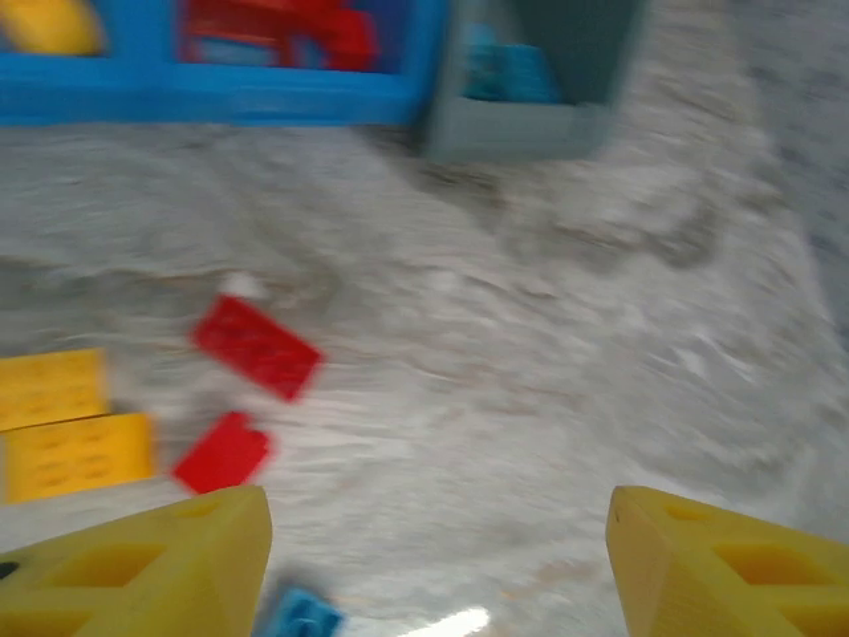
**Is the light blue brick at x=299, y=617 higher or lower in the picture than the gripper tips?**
lower

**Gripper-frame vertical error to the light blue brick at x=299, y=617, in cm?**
16.9 down

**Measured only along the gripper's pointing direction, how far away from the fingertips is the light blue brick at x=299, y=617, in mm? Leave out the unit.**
95

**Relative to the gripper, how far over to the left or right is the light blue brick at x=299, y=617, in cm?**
6.7 to the left

